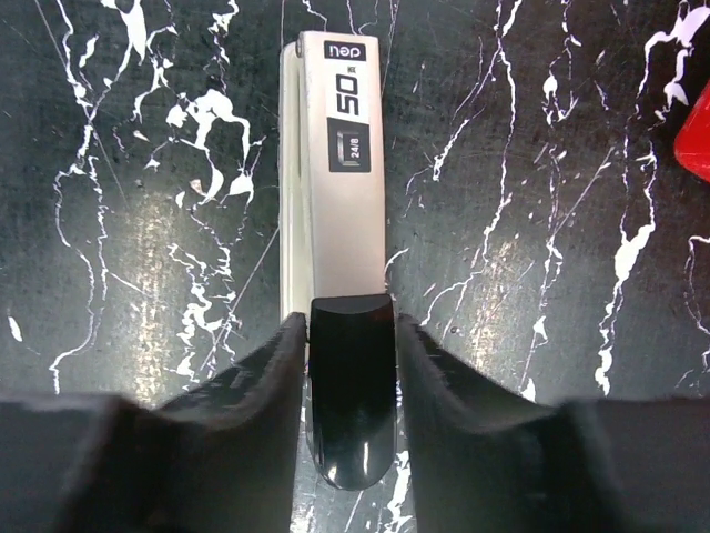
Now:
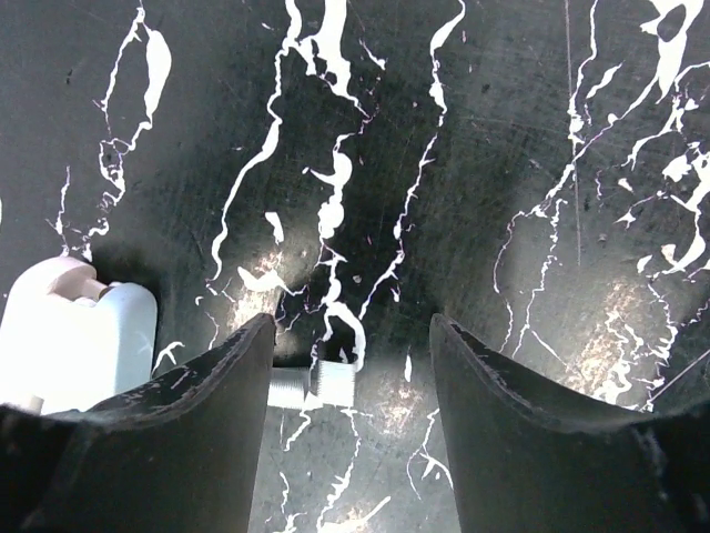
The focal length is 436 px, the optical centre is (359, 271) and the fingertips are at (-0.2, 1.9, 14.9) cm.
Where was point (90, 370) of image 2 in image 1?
out of view
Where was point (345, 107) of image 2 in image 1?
out of view
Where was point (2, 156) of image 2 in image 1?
out of view
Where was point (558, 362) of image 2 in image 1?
[145, 296]
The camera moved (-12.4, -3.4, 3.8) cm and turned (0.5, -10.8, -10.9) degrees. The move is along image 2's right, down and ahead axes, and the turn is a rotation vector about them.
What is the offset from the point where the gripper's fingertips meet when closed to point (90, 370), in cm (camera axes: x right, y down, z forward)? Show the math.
In image 1: out of view, so can't triangulate
Depth ≈ 14.0 cm
Right of the camera ≈ -8.8 cm
Down from the camera ≈ 3.2 cm
From the fingertips = (right, down, depth) - fingertips = (-8.8, 3.2, 14.0) - (-0.2, 1.9, 14.9) = (-8.6, 1.3, -0.9) cm
Between the fingers? no
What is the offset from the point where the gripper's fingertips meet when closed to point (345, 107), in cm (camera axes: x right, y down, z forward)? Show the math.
In image 1: out of view, so can't triangulate
Depth ≈ 13.9 cm
Right of the camera = (x - centre x) * depth / focal length = (345 - 359) * 13.9 / 436 = -0.4 cm
Down from the camera = (y - centre y) * depth / focal length = (107 - 271) * 13.9 / 436 = -5.2 cm
From the fingertips = (right, down, depth) - fingertips = (-0.4, -5.2, 13.9) - (-0.2, 1.9, 14.9) = (-0.2, -7.1, -1.0) cm
Between the fingers? no
